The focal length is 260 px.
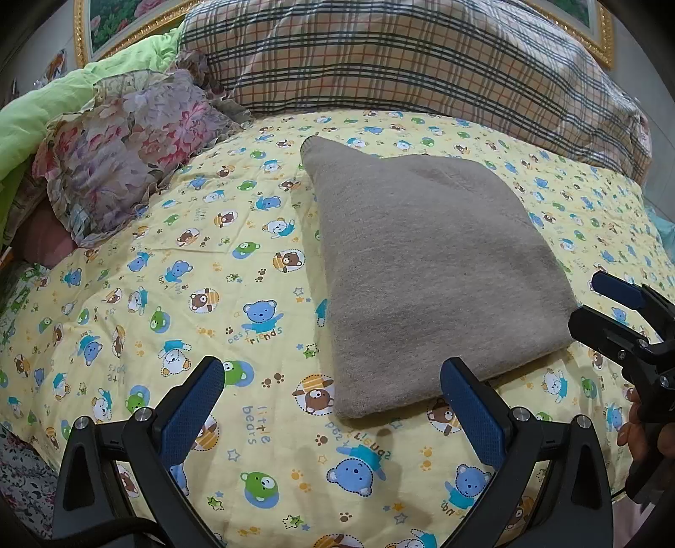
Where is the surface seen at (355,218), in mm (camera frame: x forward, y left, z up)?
(198, -18, 48)

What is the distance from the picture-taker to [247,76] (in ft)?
1.384

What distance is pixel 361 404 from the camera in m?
0.139

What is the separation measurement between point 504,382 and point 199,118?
0.627m

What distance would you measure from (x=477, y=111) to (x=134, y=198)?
719 millimetres

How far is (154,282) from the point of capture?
9.37 inches

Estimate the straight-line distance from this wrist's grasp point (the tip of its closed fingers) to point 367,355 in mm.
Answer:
35

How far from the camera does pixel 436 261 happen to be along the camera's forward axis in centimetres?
18.0

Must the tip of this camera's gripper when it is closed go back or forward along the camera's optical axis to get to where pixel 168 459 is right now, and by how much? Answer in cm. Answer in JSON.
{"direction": "back", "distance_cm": 7.7}

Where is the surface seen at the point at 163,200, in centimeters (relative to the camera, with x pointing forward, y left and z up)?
(34.7, 27.8, 13.2)

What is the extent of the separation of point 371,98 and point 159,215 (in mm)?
480

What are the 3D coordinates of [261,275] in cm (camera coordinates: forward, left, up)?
(24.6, 6.8, 0.5)

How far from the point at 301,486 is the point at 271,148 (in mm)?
462

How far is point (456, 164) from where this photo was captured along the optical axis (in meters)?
0.276

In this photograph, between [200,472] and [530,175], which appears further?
[530,175]

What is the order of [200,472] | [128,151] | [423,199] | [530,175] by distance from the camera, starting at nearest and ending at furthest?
1. [200,472]
2. [423,199]
3. [128,151]
4. [530,175]

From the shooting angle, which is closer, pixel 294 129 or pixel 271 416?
pixel 271 416

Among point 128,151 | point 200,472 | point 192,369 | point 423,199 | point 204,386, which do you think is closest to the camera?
point 204,386

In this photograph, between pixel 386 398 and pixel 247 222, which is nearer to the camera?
pixel 386 398

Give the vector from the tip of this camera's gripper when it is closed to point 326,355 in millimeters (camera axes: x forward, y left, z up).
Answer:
(61, 4, -22)

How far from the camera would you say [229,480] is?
0.125 m

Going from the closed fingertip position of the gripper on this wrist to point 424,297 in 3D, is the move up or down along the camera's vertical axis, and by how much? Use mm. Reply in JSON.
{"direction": "up", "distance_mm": 24}

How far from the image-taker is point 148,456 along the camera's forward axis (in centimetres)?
4.4

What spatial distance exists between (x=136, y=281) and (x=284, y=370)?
209mm

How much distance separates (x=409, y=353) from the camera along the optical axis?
154 mm

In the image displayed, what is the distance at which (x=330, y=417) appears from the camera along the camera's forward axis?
6.19 inches
